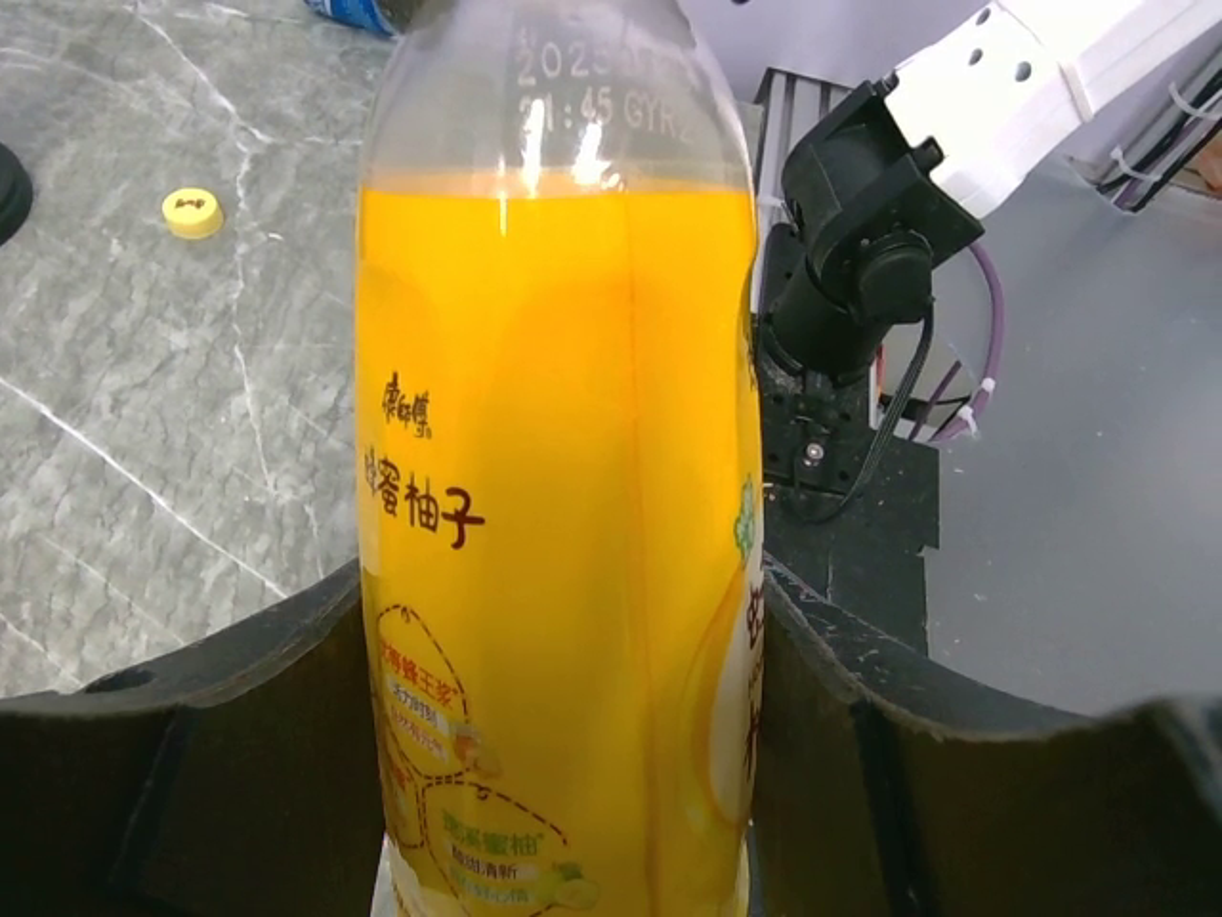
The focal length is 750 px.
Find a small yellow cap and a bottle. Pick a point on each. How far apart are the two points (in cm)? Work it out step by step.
Small yellow cap: pixel (193, 214), depth ≈ 42.4 cm
Bottle: pixel (562, 501), depth ≈ 7.7 cm
Gap across the image ≈ 27.5 cm
Depth gap = 42.4 - 7.7 = 34.7 cm
Straight-line distance = √(gap across the image² + depth gap²) = √(27.5² + 34.7²) = 44.3 cm
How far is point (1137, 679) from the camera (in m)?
0.378
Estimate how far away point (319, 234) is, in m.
0.444
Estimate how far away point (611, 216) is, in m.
0.071
